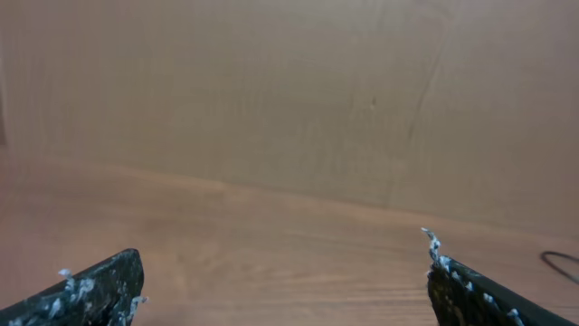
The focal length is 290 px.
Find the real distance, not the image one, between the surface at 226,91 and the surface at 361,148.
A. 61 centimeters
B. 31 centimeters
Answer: B
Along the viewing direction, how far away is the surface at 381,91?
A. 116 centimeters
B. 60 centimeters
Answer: B
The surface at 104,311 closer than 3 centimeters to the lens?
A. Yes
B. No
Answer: B
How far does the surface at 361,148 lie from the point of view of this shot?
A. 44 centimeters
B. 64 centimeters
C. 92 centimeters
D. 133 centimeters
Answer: B
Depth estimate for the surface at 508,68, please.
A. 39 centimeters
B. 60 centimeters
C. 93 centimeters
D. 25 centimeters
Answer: B
